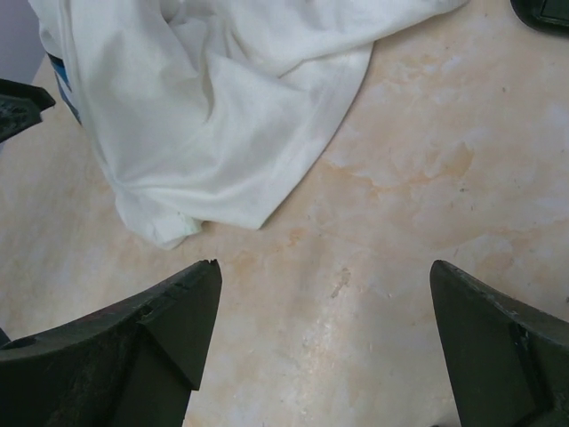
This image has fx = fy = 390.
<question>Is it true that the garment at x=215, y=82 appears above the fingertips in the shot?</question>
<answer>yes</answer>
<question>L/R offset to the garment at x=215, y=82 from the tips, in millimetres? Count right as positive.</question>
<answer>-78</answer>
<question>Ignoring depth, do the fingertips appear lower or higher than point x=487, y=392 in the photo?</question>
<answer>higher</answer>
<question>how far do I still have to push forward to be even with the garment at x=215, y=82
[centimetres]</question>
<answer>16.5</answer>
